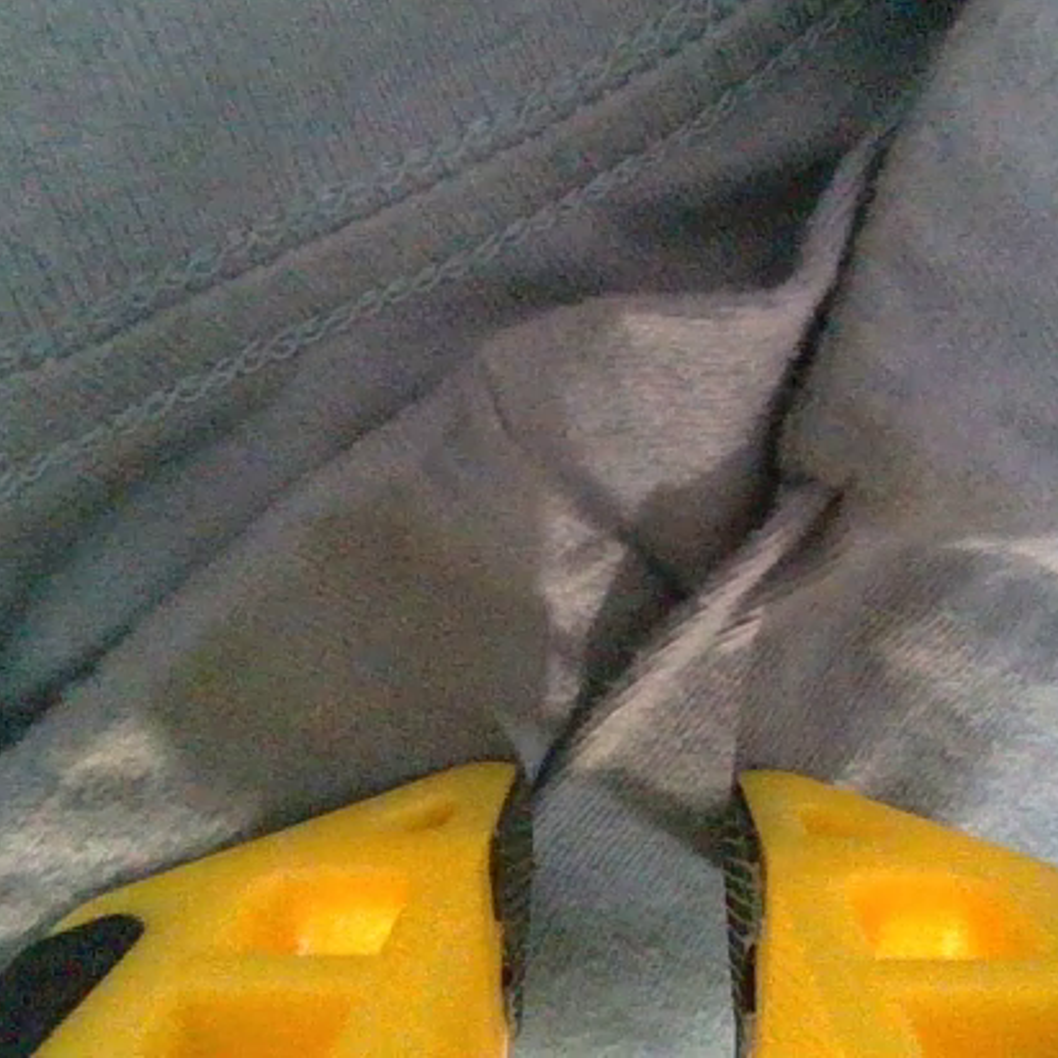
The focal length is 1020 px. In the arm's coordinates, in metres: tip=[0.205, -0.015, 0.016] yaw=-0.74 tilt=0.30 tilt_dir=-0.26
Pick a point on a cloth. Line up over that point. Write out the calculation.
Cloth: at (665, 595)
Spot straight below the gripper: (630, 818)
Offset right in the picture ≈ 0.003 m
Offset up in the picture ≈ 0.022 m
Picture right, in the arm's axes = (cos(yaw), sin(yaw)) = (cos(-0.74), sin(-0.74)) = (0.738, -0.674)
Picture up, in the arm's axes = (-sin(yaw), cos(yaw)) = (0.674, 0.738)
Move = offset right × picture right + offset up × picture up = 0.003 × (0.738, -0.674) + 0.022 × (0.674, 0.738) = (0.017, 0.014) m
Goal = tip + move = (0.205, -0.015) + (0.017, 0.014) = (0.222, -0.001) m
Distance to move = √(0.017² + 0.014²) = 0.022 m
Already lined up (within 0.02 m)? 0.022 ≥ 0.02, so no
